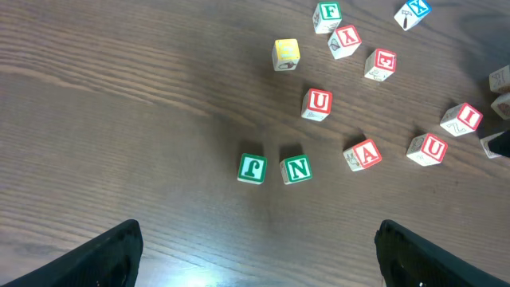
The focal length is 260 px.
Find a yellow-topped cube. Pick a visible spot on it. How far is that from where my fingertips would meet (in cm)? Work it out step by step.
Where the fingertips would meet: pixel (253, 235), depth ≈ 9.5 cm
Yellow-topped cube: pixel (285, 54), depth ≈ 34.2 cm
Ahead = object depth − fingertip depth = 34.2 − 9.5 = 24.7 cm
Right of the fingertips ≈ 3.9 cm
Down from the fingertips ≈ -15.2 cm
Total distance = √(ahead² + right² + down²) = √(24.7² + 3.9² + (-15.2)²) = 29.3 cm
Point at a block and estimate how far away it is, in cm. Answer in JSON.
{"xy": [460, 119], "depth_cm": 34.3}
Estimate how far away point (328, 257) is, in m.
0.318
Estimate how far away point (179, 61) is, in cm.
35.8
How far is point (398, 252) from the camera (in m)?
0.078
